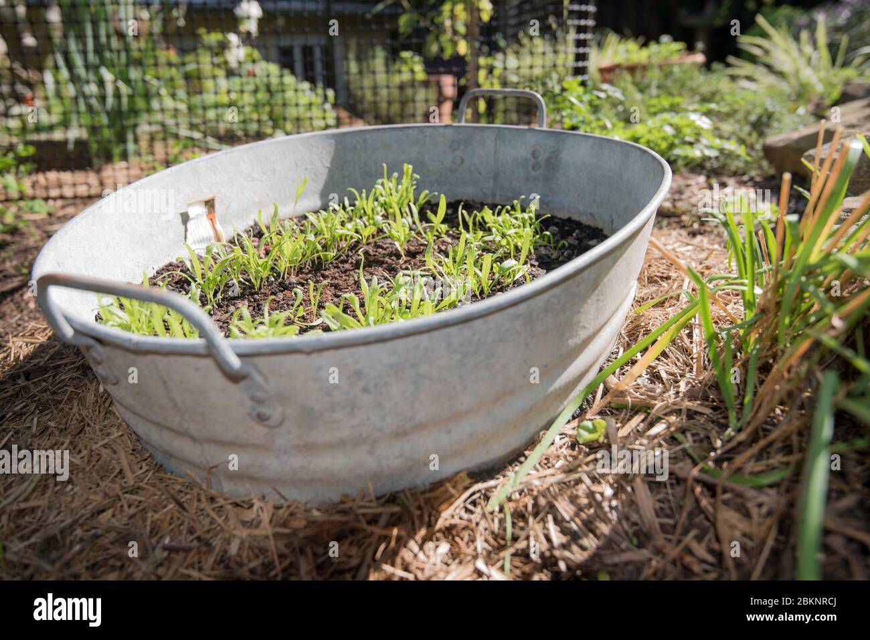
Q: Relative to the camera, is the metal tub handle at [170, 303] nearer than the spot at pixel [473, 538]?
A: yes
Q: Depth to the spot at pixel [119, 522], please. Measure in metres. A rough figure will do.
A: 0.76
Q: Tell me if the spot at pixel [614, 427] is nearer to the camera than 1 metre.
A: yes
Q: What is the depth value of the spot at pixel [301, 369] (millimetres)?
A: 619
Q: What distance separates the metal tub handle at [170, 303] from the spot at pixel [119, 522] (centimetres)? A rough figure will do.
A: 28
